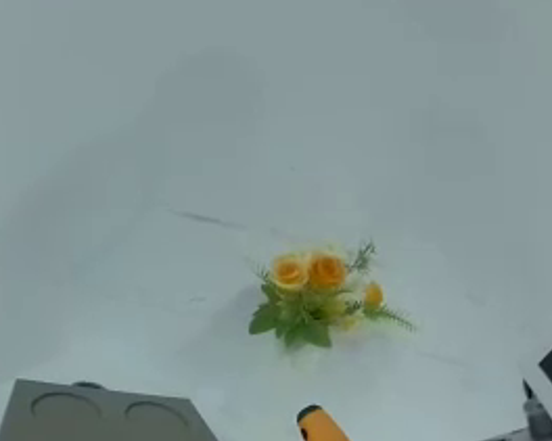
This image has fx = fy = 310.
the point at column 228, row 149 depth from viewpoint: 55cm
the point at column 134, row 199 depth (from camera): 52cm
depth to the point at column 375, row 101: 58cm
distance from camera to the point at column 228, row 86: 57cm
